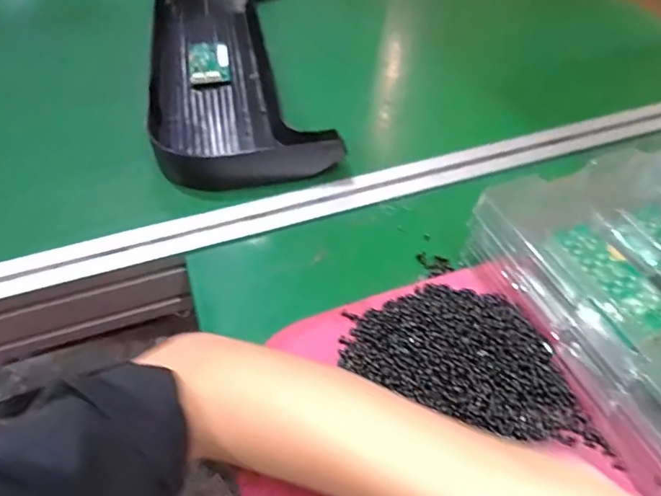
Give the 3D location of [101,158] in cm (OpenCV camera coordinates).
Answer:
(-60.8, -23.8, 129.0)

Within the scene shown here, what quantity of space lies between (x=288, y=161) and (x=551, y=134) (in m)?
0.29

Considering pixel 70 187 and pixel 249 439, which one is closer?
pixel 249 439

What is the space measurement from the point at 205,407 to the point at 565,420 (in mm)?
229

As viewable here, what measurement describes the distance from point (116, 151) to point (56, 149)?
0.482ft

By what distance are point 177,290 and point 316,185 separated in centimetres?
16.6

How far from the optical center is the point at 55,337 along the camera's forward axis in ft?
1.49

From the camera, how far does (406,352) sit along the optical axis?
1.123ft

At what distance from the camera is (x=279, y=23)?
0.71 meters

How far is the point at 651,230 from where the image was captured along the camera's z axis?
39.1 centimetres

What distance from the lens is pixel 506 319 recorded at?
356 millimetres

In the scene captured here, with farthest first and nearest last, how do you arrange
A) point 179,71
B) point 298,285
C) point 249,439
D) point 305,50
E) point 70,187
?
point 70,187 → point 305,50 → point 179,71 → point 298,285 → point 249,439

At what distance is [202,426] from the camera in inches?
9.66

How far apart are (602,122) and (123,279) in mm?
530

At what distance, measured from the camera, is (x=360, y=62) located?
0.81 metres

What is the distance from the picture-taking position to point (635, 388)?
31.9 cm

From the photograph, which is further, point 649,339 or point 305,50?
point 305,50

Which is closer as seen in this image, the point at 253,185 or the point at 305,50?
the point at 253,185

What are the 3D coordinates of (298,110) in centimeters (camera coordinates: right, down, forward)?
(-3.8, -16.1, 58.0)

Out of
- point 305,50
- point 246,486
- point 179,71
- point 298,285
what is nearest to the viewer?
point 246,486

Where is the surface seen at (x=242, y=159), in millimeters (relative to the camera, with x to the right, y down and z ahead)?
(-81, -81, 455)

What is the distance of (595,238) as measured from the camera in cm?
37.8

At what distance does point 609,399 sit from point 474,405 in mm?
84
